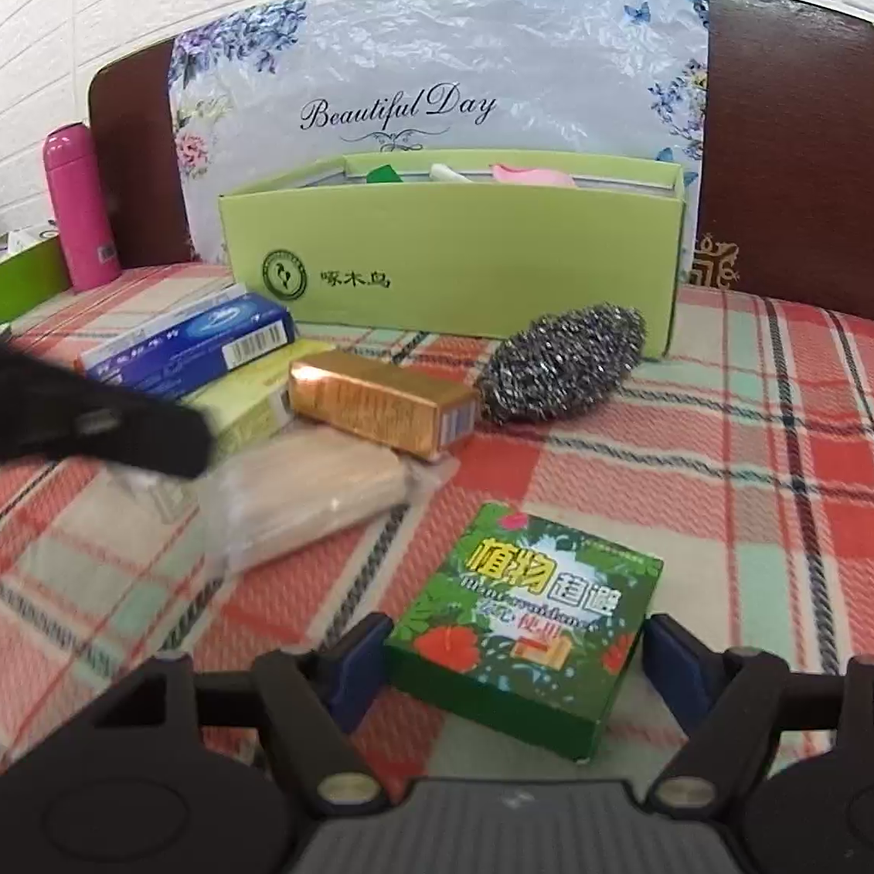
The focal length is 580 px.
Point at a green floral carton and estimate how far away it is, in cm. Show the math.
Position in the image: (521, 634)
Opposite edges: (424, 587), (627, 663)
Apparent size = √((627 - 424)² + (663 - 587)²) = 217 px
Actual size ≈ 5.1 cm
Depth = focal length · actual size / apparent size = 580 · 5.1 / 217 = 13.6 cm
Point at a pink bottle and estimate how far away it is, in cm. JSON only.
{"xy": [70, 163], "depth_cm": 39.2}
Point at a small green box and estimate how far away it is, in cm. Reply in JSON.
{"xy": [482, 257], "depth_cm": 28.1}
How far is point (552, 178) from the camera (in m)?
0.352
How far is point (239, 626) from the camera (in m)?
0.164
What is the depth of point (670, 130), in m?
0.345
